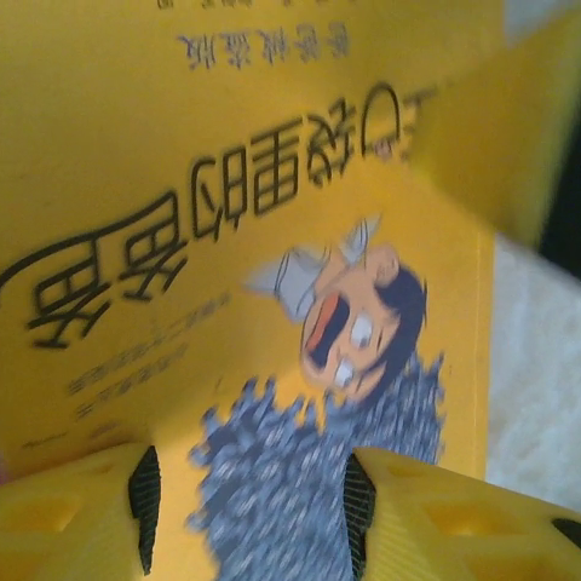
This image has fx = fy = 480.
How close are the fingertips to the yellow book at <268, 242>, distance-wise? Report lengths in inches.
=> 1.8 inches
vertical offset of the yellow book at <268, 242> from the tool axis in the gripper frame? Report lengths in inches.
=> 1.5 inches up
